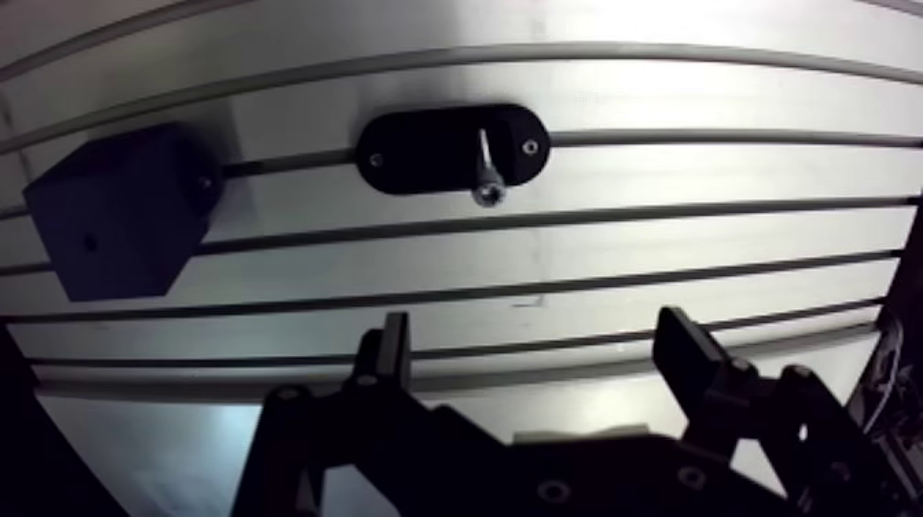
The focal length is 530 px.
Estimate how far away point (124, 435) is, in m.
0.411
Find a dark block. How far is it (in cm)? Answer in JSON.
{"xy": [129, 193], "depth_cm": 22.4}
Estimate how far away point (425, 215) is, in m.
0.307
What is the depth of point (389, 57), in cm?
26.2
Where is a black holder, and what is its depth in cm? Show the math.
Location: (411, 149)
Edge pixels: (353, 155), (548, 155)
Size in pixels = 548 - 353 = 195 px
Actual size: about 10.5 cm
Depth = focal length * actual size / size in pixels = 530 * 10.5 / 195 = 28.5 cm
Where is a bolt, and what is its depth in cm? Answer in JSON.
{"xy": [485, 172], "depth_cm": 24.4}
